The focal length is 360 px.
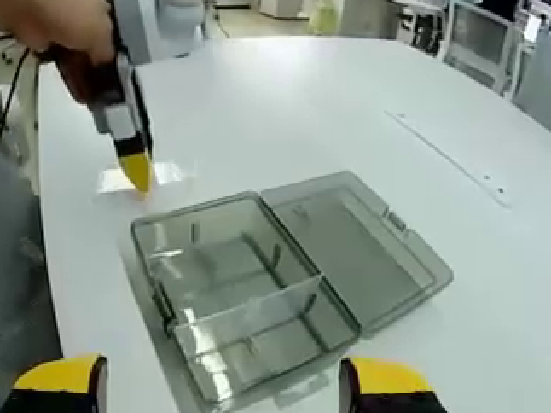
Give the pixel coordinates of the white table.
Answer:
(526, 296)

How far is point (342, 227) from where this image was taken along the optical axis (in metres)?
0.340

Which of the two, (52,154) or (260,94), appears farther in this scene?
(260,94)

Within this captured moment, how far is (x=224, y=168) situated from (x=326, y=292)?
0.722ft

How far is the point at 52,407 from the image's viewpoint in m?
0.067

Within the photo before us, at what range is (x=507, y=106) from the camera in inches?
34.98

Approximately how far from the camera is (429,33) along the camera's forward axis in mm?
3465

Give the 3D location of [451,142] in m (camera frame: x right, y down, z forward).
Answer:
(0.323, -0.112, 0.593)

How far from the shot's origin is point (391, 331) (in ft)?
0.945

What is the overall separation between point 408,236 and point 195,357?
219 millimetres

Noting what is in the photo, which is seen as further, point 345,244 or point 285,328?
point 345,244

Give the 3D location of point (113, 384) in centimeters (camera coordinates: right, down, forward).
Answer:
(-10.9, 12.8, 21.2)

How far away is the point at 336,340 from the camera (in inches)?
10.01

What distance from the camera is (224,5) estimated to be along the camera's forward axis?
14.075ft

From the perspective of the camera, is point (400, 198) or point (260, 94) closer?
point (400, 198)

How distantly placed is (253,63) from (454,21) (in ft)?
6.253

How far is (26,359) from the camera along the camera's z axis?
0.689ft

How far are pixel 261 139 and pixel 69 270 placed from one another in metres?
0.306
